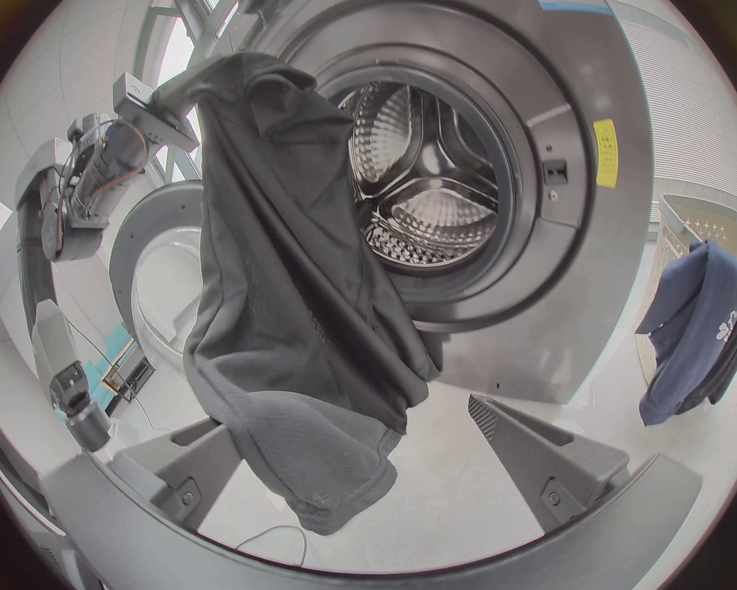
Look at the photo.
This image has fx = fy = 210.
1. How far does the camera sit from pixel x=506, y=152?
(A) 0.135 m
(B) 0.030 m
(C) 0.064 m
(A) 0.135 m
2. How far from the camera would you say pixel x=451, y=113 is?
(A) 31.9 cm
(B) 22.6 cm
(A) 31.9 cm
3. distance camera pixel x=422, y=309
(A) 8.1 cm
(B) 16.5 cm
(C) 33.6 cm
(C) 33.6 cm
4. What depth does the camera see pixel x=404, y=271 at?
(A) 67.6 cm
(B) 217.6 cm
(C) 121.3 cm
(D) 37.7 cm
(D) 37.7 cm
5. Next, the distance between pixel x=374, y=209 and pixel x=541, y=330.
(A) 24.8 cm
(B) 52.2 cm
(B) 52.2 cm
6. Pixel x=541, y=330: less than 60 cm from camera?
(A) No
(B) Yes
(B) Yes
